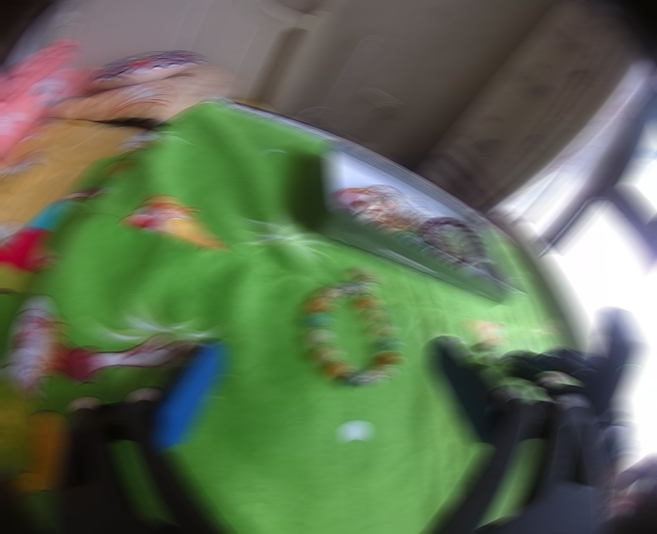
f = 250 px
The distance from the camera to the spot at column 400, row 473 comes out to 107 mm.
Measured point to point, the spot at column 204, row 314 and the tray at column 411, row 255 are 177 mm apart.
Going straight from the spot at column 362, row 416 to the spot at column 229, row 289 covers 106 mm.
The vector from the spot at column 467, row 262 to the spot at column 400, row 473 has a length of 256 mm.
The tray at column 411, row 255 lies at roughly 222 mm from the camera.
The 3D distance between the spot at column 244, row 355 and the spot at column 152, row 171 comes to 164 mm.
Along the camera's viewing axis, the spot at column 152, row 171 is 158 mm out.
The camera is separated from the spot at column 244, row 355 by 119 mm.
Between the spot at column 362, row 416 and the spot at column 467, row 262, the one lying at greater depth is the spot at column 467, row 262.
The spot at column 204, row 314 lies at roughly 122 mm from the camera.
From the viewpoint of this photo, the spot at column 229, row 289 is 138 mm away.
